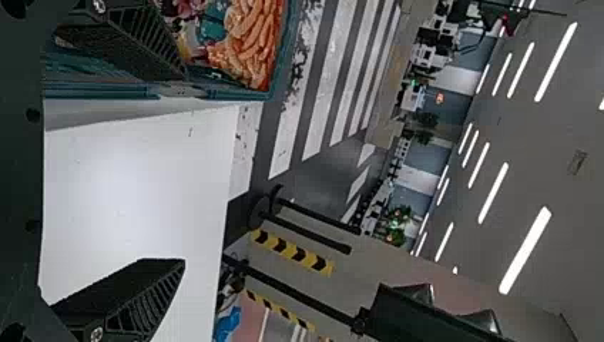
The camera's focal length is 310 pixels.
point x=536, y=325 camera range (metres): 2.43
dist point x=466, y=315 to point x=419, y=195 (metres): 14.21
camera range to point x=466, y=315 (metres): 1.72
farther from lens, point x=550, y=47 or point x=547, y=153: point x=550, y=47
